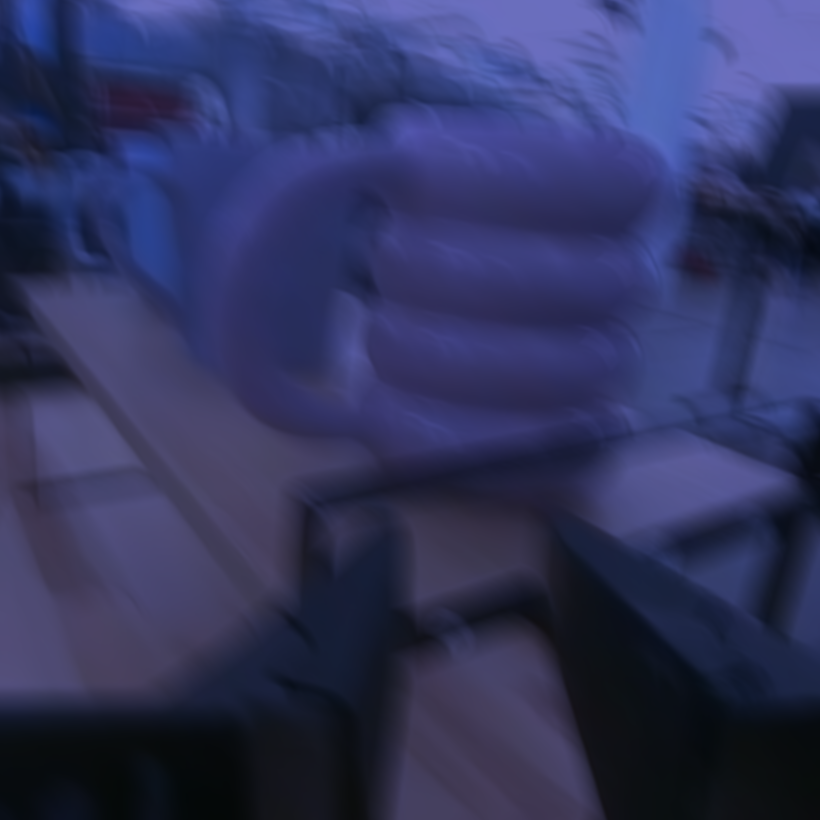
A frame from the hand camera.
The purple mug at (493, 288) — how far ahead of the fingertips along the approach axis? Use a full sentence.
Depth-wise, along the approach, the purple mug at (493, 288) lies in front of the fingers by 4.0 in.
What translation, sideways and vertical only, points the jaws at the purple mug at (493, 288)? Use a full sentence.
To center the purple mug at (493, 288) on the tool axis, the gripper moves 0.5 in to the right and 0.7 in up.
